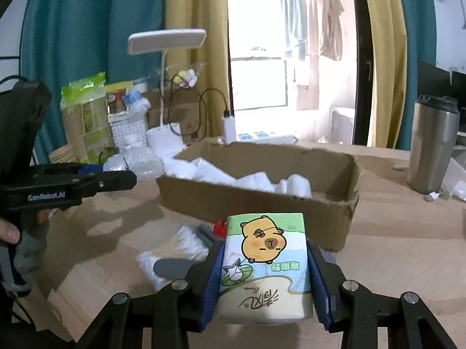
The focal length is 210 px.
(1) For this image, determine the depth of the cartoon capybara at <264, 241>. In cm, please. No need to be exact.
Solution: Its depth is about 11 centimeters.
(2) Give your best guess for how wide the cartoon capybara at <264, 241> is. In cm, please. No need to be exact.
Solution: Around 2 centimeters, I'd say.
